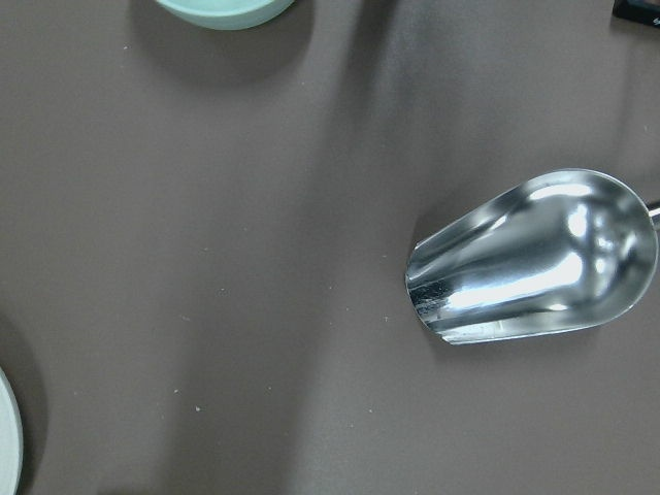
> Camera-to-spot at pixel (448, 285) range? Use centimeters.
I'd estimate 31.3 centimetres.
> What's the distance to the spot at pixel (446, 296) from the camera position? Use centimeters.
I'd estimate 31.4 centimetres.
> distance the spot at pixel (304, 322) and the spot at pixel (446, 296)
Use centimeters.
Roughly 9.6 centimetres.
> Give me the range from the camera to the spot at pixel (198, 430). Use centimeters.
Depth: 32.4 centimetres.
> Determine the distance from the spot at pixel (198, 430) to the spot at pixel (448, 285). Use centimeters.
19.5 centimetres
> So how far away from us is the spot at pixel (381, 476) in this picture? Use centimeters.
Roughly 31.8 centimetres from the viewpoint.
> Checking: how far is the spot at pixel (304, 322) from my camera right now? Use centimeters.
Looks like 32.7 centimetres.
